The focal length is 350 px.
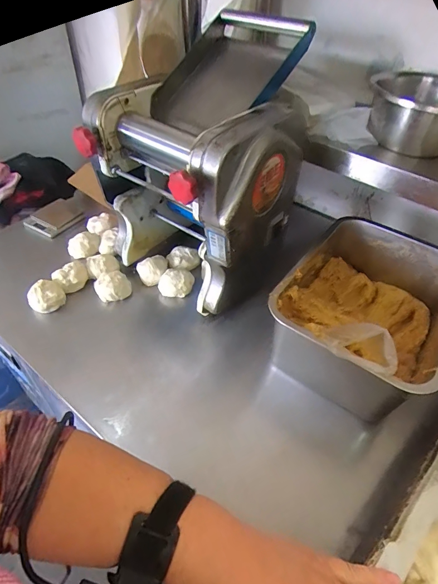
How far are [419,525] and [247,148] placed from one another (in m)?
0.46

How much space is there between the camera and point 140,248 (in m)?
0.78

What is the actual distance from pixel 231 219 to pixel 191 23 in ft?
1.51

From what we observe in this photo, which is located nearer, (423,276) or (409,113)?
(409,113)

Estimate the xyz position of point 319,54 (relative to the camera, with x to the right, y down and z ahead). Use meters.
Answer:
(0.221, -0.521, 0.778)

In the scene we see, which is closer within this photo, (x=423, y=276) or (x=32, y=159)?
(x=423, y=276)

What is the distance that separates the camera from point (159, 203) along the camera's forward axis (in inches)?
29.58

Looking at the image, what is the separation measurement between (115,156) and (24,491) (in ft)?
1.71

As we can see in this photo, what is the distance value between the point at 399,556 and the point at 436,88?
2.345 ft

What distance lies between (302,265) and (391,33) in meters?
0.56

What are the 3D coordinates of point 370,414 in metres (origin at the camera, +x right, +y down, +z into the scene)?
(0.241, 0.195, 0.562)

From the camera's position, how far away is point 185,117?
0.73 m

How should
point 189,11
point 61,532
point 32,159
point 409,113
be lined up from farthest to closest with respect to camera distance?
point 32,159 > point 189,11 > point 409,113 > point 61,532

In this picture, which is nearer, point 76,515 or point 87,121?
point 76,515

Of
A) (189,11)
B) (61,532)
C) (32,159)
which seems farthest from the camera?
(32,159)

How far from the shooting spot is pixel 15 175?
3.574ft

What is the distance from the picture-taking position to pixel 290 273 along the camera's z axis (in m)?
0.60

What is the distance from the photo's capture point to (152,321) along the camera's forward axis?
2.502ft

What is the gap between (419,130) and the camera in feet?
1.97

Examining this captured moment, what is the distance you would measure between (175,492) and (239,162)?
0.40 m

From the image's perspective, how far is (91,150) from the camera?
584 millimetres

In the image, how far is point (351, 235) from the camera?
749mm

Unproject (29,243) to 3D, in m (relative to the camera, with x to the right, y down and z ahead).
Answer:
(-0.474, -0.122, 0.886)
